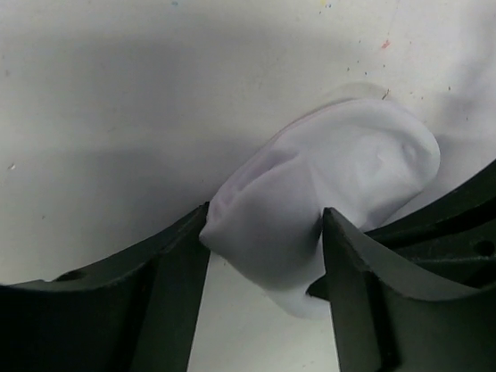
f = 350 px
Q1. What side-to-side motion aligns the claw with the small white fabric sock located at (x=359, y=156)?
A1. right by 0.046 metres

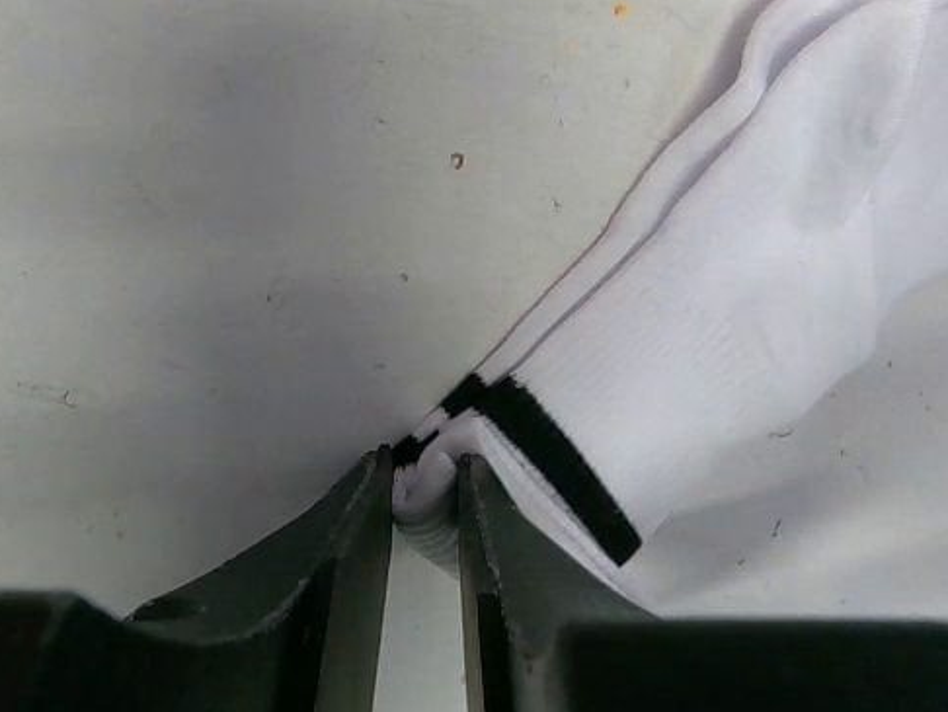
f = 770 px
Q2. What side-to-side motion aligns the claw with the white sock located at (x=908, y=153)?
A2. right by 0.122 metres

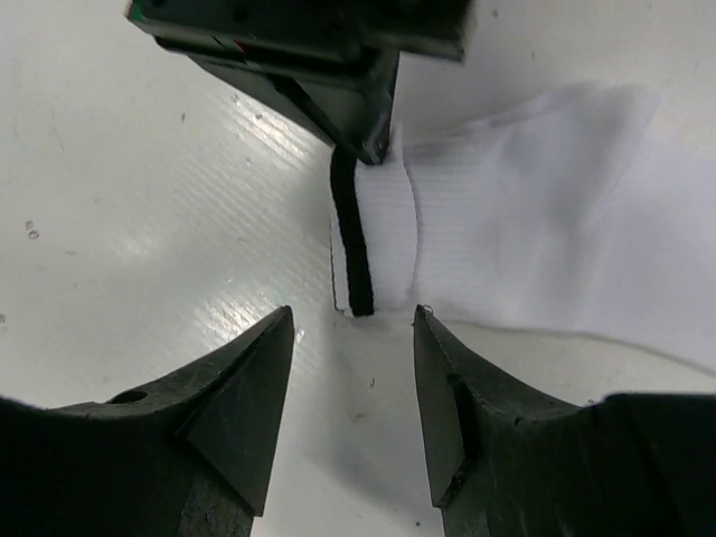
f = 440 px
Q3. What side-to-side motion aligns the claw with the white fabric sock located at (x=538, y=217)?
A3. right by 0.076 metres

